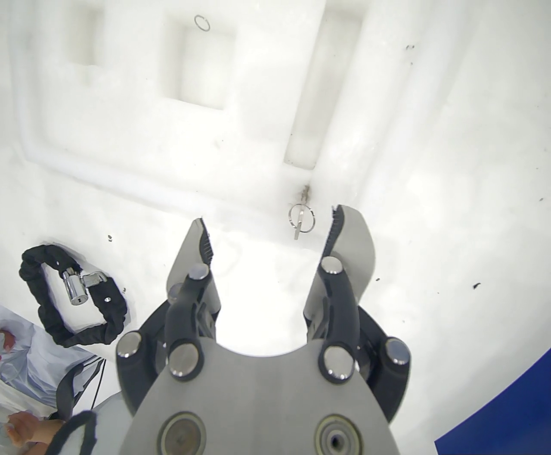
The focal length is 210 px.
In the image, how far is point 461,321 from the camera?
0.645 feet

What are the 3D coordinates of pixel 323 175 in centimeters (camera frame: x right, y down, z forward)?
(3.8, -3.1, 14.6)

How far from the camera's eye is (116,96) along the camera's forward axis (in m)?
0.145

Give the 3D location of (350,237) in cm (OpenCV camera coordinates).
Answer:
(3.6, 0.9, 9.1)

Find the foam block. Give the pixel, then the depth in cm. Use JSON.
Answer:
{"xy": [130, 150], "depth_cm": 15.9}

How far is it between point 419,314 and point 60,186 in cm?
42.5

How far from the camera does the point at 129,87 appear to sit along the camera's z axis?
0.464ft

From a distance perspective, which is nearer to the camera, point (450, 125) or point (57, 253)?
point (450, 125)

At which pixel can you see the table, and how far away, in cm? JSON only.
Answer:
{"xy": [429, 171], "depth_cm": 15.4}

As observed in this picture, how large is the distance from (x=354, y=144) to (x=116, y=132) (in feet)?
0.584

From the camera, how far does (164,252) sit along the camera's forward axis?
23.6 cm

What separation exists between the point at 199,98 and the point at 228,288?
0.192 metres

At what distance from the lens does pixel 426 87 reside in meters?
0.126

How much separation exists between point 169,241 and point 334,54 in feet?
0.735

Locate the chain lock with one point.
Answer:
[65,328]

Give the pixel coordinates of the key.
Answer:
[300,220]

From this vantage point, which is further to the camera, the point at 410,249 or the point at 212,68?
the point at 410,249

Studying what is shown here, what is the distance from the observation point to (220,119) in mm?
140

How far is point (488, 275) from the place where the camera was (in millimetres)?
174

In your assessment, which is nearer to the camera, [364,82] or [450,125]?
[364,82]

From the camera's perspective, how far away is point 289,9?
11.0cm
